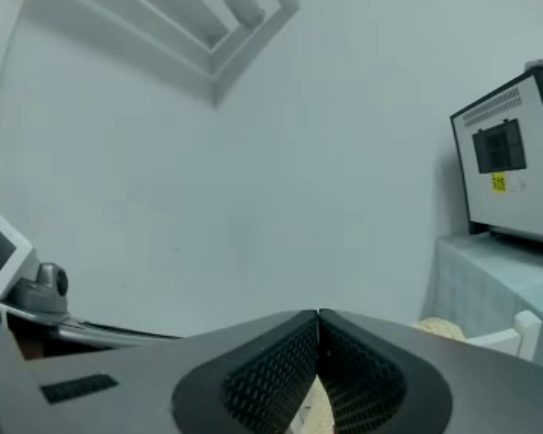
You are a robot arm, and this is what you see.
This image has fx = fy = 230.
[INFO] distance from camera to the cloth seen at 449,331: 197 millimetres.
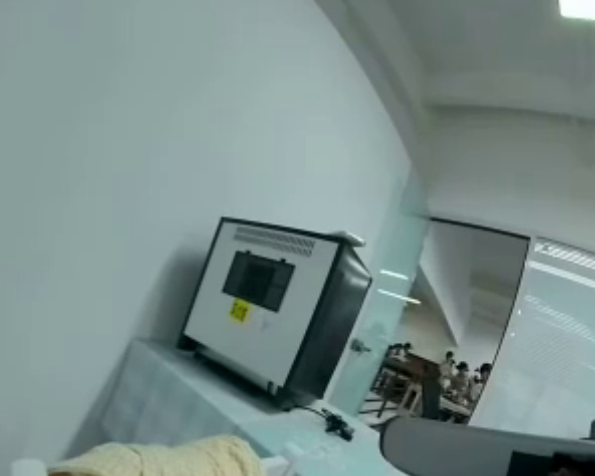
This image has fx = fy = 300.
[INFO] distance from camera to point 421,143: 3122 millimetres.
